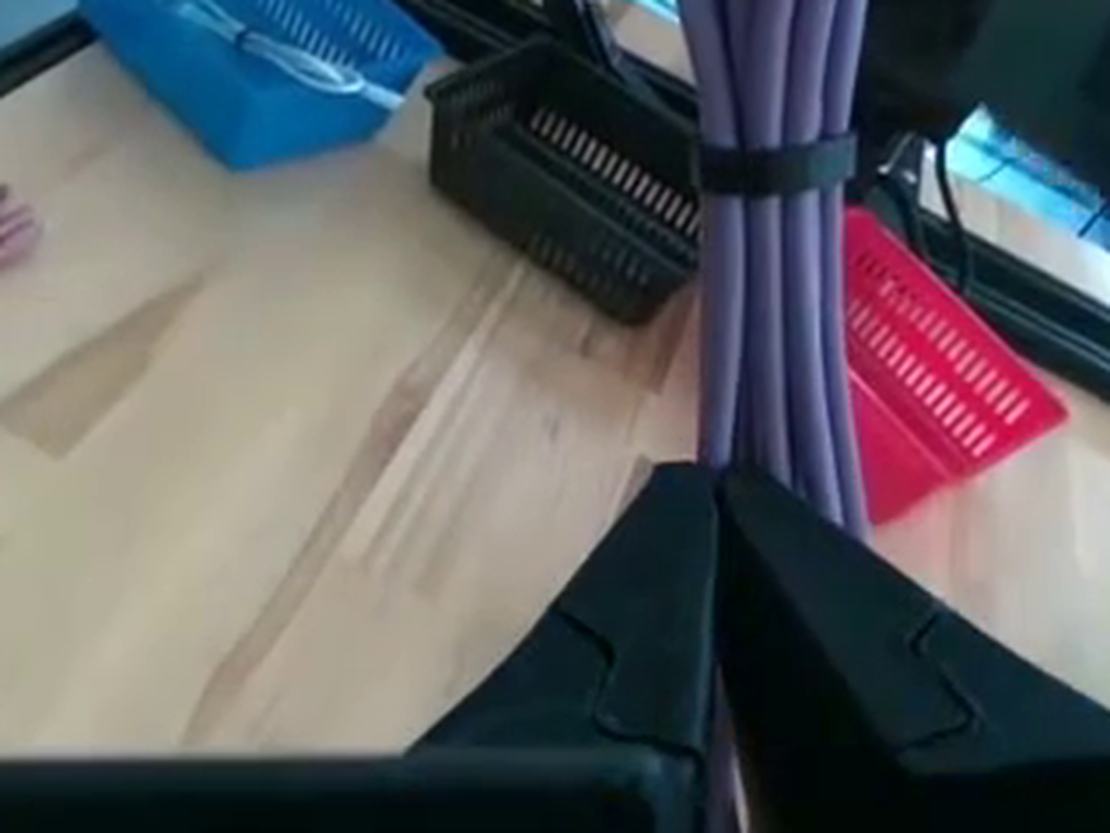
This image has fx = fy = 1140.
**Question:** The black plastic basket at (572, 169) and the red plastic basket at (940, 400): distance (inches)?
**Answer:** about 9.0 inches

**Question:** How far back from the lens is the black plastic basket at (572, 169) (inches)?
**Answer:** about 24.1 inches

